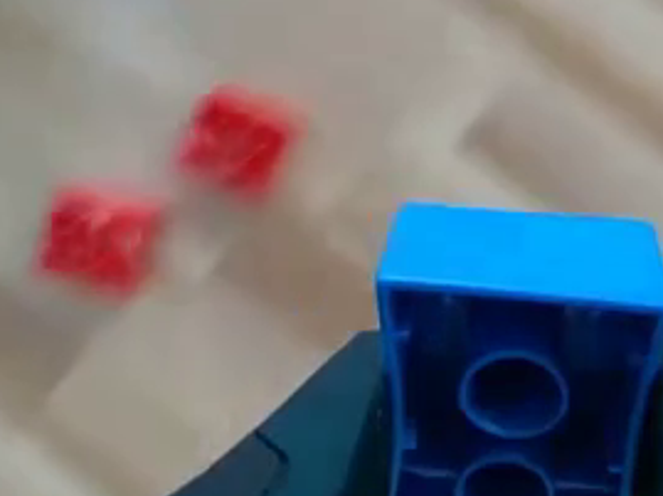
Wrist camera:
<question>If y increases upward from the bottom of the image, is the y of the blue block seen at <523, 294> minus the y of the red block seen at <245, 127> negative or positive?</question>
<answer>Negative</answer>
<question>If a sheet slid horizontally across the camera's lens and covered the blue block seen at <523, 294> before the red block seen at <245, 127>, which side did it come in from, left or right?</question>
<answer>Right</answer>
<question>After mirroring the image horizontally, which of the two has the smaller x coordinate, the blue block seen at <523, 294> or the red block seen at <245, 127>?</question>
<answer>The blue block</answer>
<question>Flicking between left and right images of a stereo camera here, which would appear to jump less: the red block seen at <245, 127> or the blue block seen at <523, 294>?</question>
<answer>The red block</answer>
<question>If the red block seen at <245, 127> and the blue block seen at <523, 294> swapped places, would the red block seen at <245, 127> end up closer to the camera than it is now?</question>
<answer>Yes</answer>
